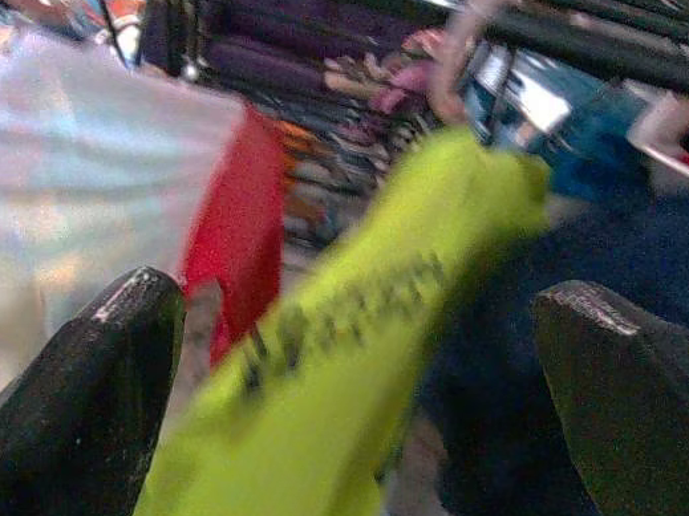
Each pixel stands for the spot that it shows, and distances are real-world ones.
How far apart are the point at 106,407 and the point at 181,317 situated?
3.1 centimetres

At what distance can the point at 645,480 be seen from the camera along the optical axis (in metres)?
0.07

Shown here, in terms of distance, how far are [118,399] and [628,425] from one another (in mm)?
71

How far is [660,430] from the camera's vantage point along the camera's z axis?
0.07 m

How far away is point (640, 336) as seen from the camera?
0.08m

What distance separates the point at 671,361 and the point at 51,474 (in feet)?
0.25

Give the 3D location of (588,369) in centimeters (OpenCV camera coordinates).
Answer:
(3.8, 1.8, 8.6)

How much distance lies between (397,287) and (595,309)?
0.17 metres

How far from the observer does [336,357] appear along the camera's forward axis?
23.5 cm

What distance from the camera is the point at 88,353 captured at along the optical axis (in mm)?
67

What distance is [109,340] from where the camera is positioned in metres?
0.07

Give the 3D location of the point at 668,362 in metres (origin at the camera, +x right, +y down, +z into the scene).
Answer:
(0.042, 0.014, 0.071)

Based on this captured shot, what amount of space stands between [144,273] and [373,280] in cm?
16.0

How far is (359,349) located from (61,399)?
0.633 ft

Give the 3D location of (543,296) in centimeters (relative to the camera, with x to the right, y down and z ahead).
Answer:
(3.7, 0.7, 10.2)

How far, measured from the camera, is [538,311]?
0.340ft

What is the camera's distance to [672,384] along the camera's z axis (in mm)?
69

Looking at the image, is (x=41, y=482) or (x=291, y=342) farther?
(x=291, y=342)

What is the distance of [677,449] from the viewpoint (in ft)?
0.22
